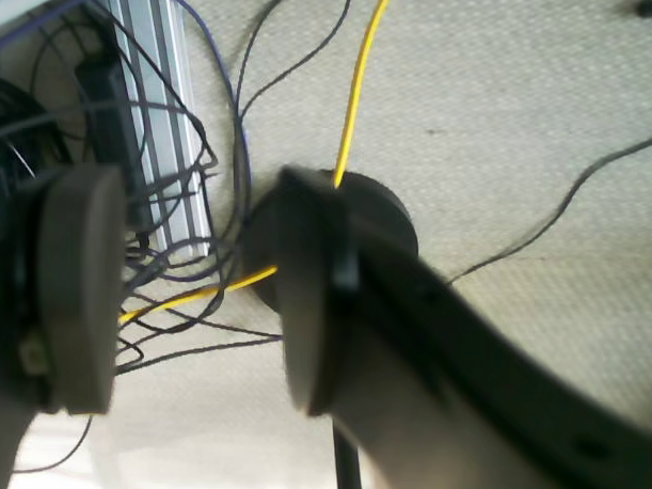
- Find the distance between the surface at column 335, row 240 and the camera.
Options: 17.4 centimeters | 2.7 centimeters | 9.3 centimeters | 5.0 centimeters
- 9.3 centimeters
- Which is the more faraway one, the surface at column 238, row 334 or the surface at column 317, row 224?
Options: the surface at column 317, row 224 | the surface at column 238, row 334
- the surface at column 238, row 334
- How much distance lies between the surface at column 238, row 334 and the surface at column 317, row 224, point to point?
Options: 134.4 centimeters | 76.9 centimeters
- 76.9 centimeters
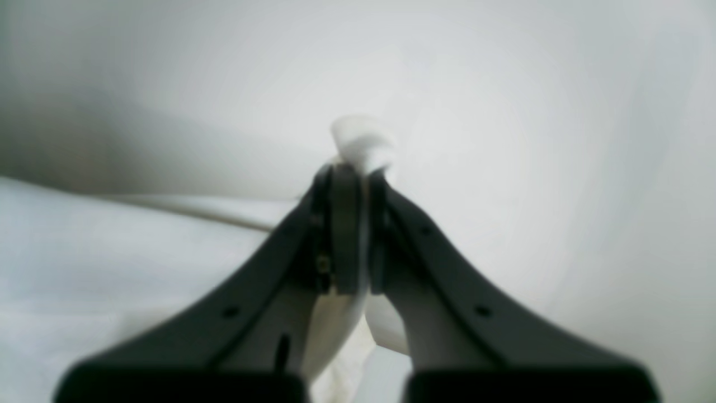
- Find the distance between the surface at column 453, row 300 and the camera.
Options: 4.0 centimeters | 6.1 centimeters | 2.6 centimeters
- 6.1 centimeters
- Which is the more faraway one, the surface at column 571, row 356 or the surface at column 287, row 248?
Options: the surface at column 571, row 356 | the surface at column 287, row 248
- the surface at column 287, row 248
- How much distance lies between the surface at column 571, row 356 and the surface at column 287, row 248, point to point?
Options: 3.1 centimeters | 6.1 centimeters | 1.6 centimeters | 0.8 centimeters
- 6.1 centimeters
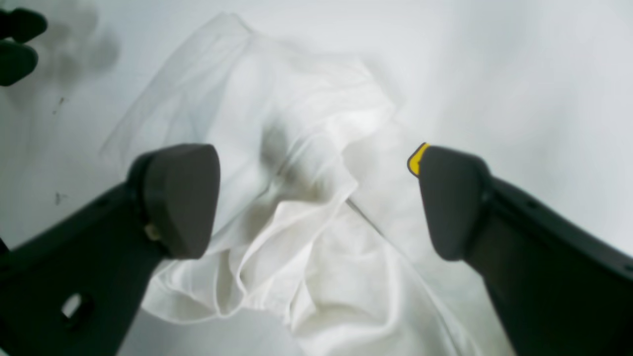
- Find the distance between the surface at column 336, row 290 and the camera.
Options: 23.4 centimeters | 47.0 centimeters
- 23.4 centimeters
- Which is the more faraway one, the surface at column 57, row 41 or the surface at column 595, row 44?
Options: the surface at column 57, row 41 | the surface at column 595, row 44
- the surface at column 57, row 41
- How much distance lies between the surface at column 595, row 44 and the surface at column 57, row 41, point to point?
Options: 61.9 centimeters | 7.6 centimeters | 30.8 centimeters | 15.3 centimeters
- 61.9 centimeters
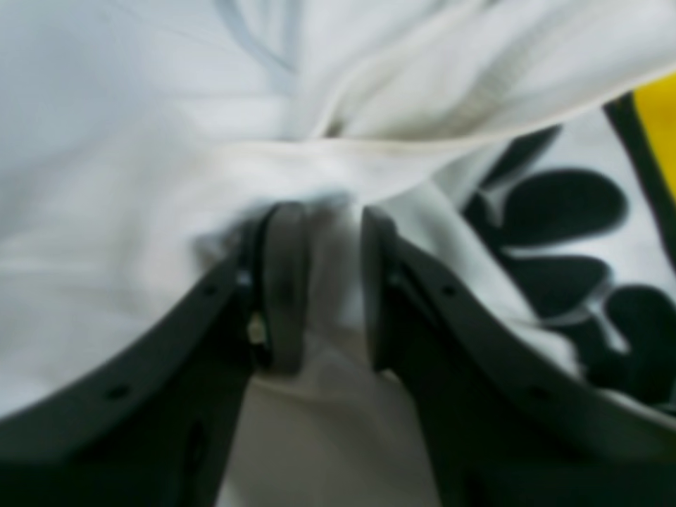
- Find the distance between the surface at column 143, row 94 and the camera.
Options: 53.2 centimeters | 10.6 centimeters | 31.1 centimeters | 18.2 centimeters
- 18.2 centimeters
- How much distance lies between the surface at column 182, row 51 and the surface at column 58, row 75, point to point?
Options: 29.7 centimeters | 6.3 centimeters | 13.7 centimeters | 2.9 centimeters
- 6.3 centimeters
